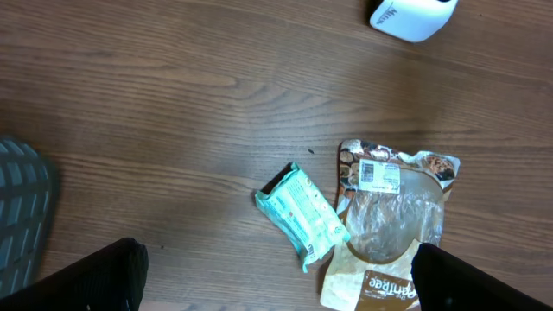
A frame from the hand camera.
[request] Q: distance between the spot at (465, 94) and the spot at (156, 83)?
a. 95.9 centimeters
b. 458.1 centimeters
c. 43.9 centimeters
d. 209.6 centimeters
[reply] c
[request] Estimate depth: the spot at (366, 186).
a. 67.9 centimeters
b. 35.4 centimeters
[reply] b
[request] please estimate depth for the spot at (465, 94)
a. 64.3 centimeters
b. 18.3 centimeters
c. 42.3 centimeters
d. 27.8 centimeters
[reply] c
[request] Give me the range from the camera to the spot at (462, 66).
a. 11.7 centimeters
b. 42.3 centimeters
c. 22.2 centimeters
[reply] b
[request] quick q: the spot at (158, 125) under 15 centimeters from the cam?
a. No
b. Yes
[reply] a
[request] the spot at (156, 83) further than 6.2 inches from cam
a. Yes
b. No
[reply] a
